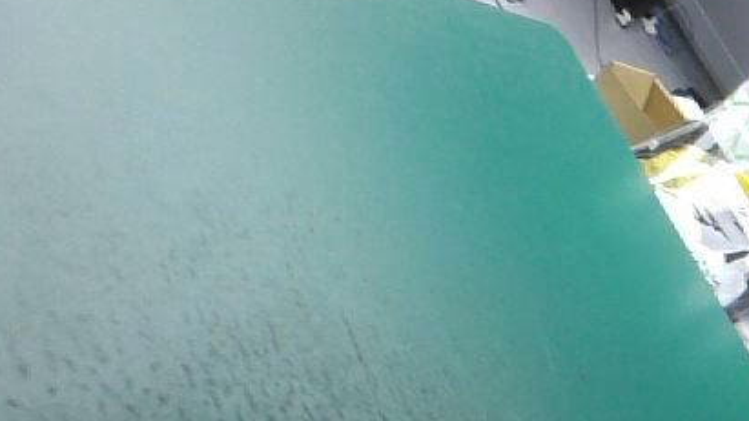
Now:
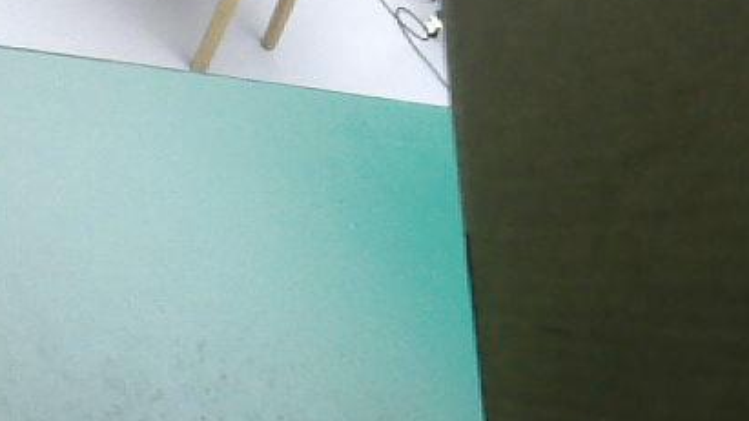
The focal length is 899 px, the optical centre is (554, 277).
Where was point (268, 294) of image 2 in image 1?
[359, 160]
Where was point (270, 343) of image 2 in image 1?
[359, 207]
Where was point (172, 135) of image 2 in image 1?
out of view
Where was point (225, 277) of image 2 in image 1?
[316, 135]
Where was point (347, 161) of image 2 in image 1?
[443, 51]
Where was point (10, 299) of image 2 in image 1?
[101, 112]
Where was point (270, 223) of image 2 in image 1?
[364, 93]
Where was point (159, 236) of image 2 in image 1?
[253, 82]
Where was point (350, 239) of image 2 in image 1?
[443, 125]
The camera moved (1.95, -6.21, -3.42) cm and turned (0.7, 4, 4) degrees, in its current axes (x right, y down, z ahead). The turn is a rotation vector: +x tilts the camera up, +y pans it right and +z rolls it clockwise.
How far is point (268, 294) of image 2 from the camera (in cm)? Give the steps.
Same point in image 1: (359, 160)
Lens distortion: small
Corrected for the turn = (359, 160) rotated by (-0.7, -4, -4) degrees = (285, 185)
Shift in y = 185 - 294 = -109 px
Pixels from centre = 185 - 277 = -92 px
Depth = (focal length * move down - pixels from centre * move ahead) / shift = (899 * (-6.21) - (-92) * (-3.42)) / (-109) = (-5582.79 - 314.64) / (-109) = -5897.43 / (-109) = 54.1 cm
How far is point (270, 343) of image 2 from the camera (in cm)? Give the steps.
Same point in image 1: (359, 207)
Lens distortion: small
Corrected for the turn = (359, 207) rotated by (-0.7, -4, -4) degrees = (288, 233)
Shift in y = 233 - 343 = -110 px
Pixels from centre = 233 - 277 = -44 px
Depth = (focal length * move down - pixels from centre * move ahead) / shift = (899 * (-6.21) - (-44) * (-3.42)) / (-110) = (-5582.79 - 150.48) / (-110) = -5733.27 / (-110) = 52.1 cm
